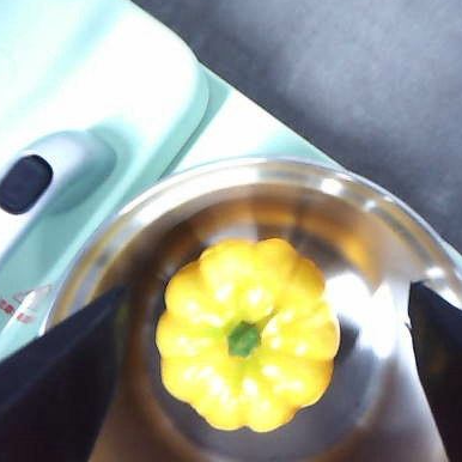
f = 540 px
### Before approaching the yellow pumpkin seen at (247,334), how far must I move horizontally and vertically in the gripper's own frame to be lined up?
left 0.009 metres; down 0.064 metres

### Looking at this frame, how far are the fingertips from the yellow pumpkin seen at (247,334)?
approximately 0.096 metres

